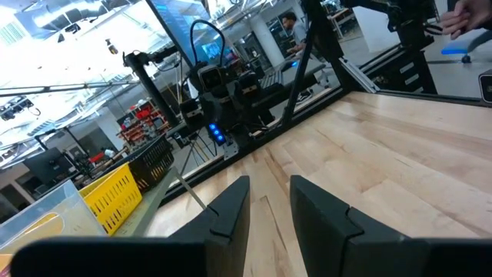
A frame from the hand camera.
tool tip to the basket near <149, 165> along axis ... 25.9 centimetres.
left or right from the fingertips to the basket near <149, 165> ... Left.
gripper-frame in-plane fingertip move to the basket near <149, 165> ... 16.8 centimetres left, 11.6 centimetres down.
